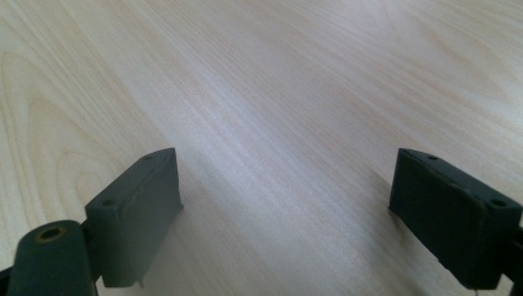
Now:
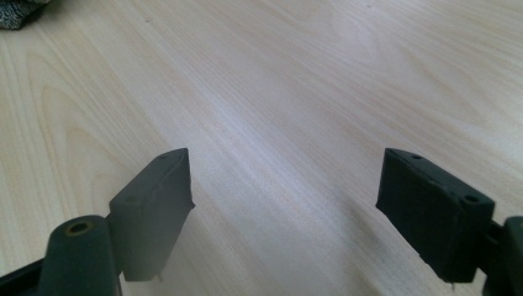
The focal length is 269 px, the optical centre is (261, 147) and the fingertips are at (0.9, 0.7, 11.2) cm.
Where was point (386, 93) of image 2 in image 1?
[396, 64]
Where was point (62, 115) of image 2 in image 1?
[24, 83]
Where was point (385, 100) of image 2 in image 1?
[395, 72]
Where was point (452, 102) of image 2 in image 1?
[468, 75]
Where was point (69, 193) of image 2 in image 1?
[29, 172]
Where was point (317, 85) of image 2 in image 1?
[319, 55]
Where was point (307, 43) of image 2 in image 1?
[308, 10]
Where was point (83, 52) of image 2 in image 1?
[52, 15]
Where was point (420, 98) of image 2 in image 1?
[433, 70]
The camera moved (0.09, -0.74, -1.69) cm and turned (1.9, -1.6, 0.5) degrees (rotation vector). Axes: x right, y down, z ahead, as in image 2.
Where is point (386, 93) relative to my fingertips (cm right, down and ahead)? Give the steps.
Match in image 1: (396, 64)
Lens distortion: small
Without the rotation = (396, 64) rotated by (-1.9, 1.6, -0.5) degrees = (403, 71)
Shift in y = 71 − 93 = -22 px
Pixels from centre = 71 − 147 = -76 px
Depth = (focal length × move down − pixels from centre × move ahead) ÷ shift = (269 × (-0.74) − (-76) × (-1.69)) ÷ (-22) = (-199.06 − 128.44) ÷ (-22) = -327.5 ÷ (-22) = 14.9 cm
Right of the camera = (x − centre x) × depth ÷ focal length = (386 − 261) × 14.9 ÷ 269 = 6.9 cm
Down from the camera = (y − centre y) × depth ÷ focal length = (93 − 147) × 14.9 ÷ 269 = -3.0 cm
Offset = (right, down, depth) − fingertips = (6.9, -3.0, 14.9) − (0.9, 0.7, 11.2) = (6.0, -3.7, 3.7) cm
Between the fingers? no
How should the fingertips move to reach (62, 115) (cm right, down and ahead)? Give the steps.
Match in image 1: (24, 83)
Lens distortion: small
Without the rotation = (24, 83) rotated by (-1.9, 1.6, -0.5) degrees = (38, 96)
Shift in x = 38 − 62 = -24 px
Pixels from centre = 38 − 261 = -223 px
Depth = (focal length × move right − pixels from centre × move ahead) ÷ shift = (269 × 0.09 − (-223) × (-1.69)) ÷ (-24) = (24.21 − 376.87) ÷ (-24) = -352.66 ÷ (-24) = 14.7 cm
Right of the camera = (x − centre x) × depth ÷ focal length = (62 − 261) × 14.7 ÷ 269 = -10.9 cm
Down from the camera = (y − centre y) × depth ÷ focal length = (115 − 147) × 14.7 ÷ 269 = -1.7 cm
Offset = (right, down, depth) − fingertips = (-10.9, -1.7, 14.7) − (0.9, 0.7, 11.2) = (-11.8, -2.4, 3.5) cm
Between the fingers? no
